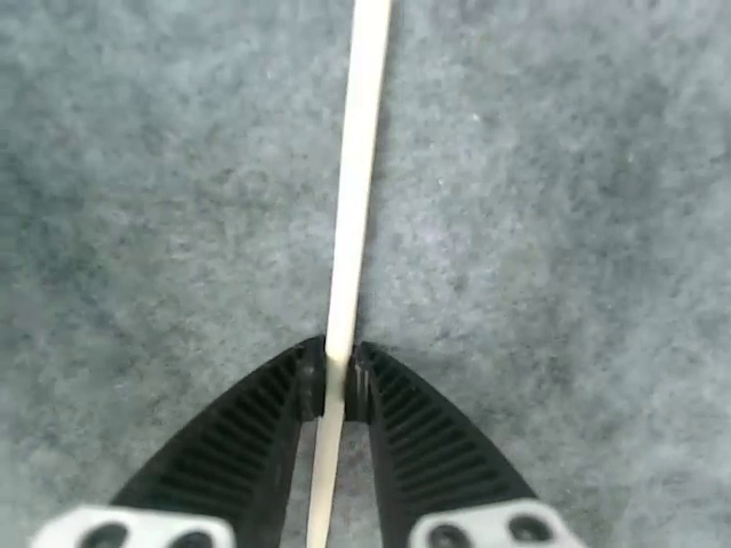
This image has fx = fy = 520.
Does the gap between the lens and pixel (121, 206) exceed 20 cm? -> nope
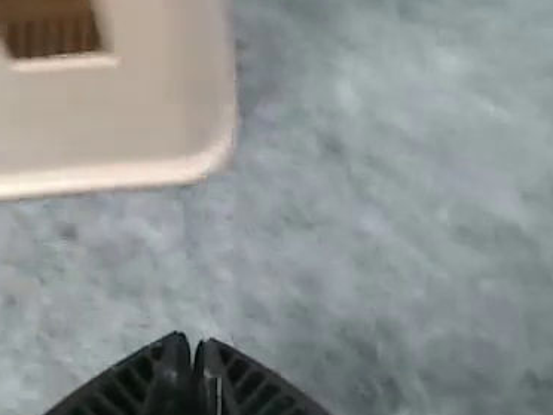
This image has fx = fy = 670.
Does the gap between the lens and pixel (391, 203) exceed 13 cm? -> yep
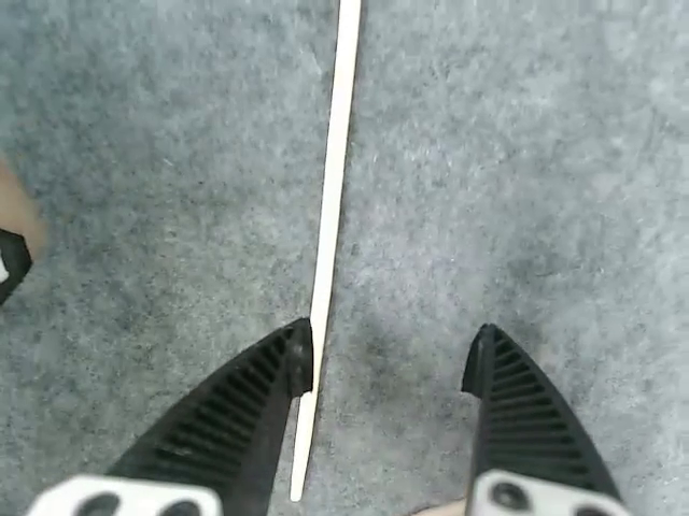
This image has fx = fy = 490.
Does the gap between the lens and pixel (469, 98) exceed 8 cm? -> yep
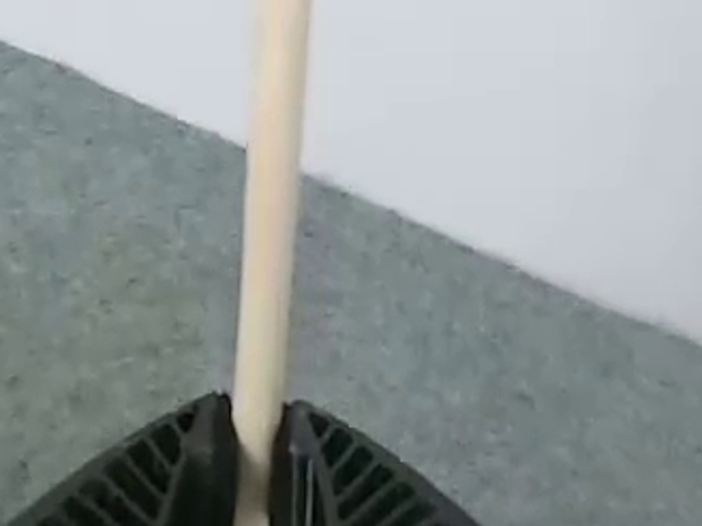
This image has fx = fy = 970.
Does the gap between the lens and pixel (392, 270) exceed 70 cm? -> nope
